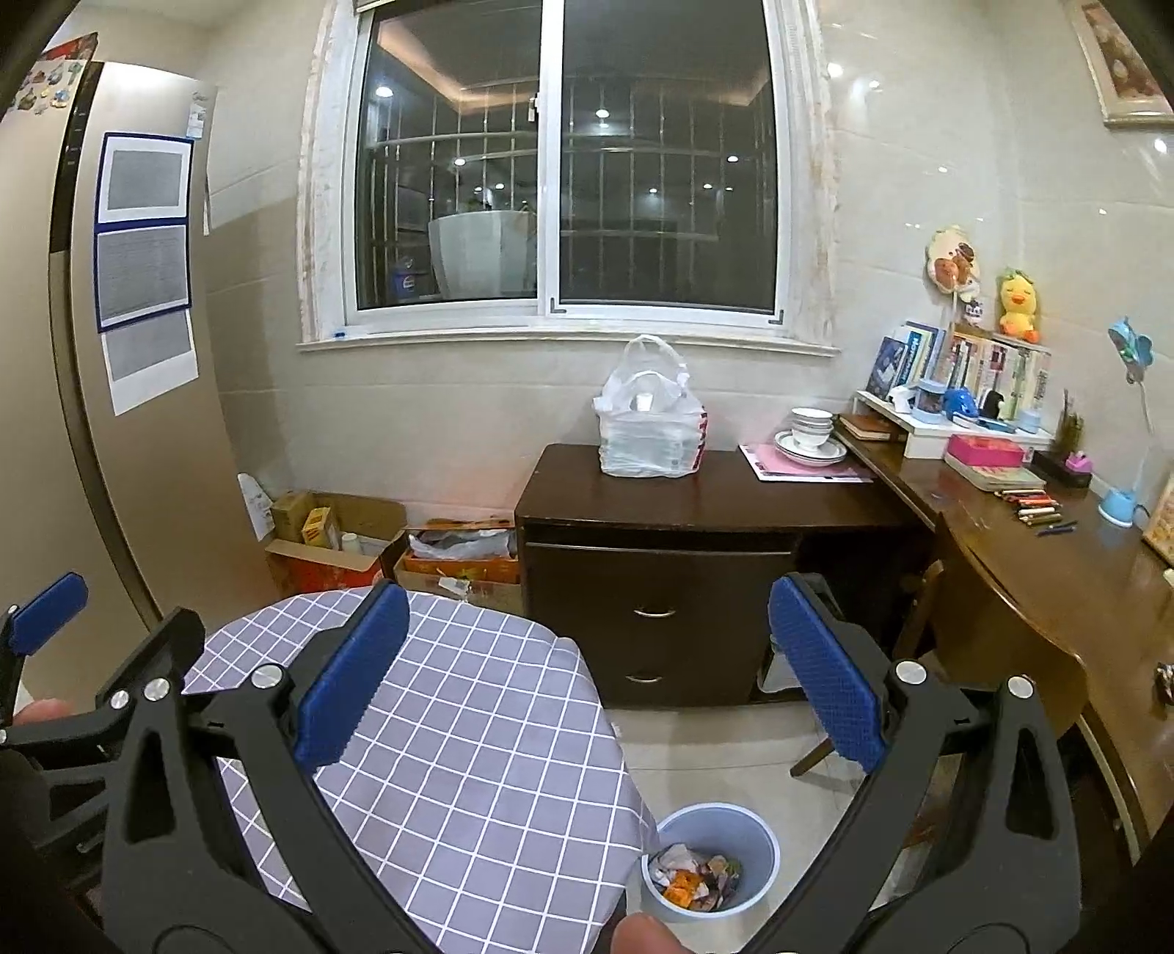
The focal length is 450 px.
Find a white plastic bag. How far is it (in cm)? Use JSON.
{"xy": [650, 412], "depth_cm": 97.5}
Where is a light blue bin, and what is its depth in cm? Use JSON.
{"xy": [711, 820], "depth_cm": 62.2}
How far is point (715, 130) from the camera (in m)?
1.00
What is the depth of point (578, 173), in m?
1.09
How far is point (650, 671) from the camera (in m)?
1.02
